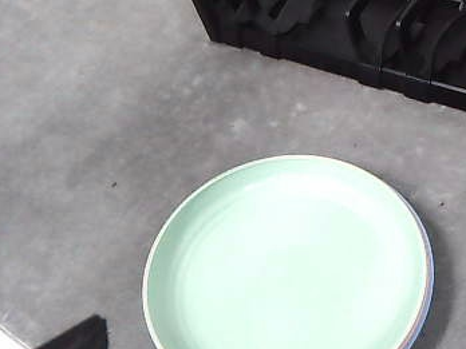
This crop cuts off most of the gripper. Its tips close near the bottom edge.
The straight-line distance between the gripper tips and the mint green plate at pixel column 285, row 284 is 33.1 cm.
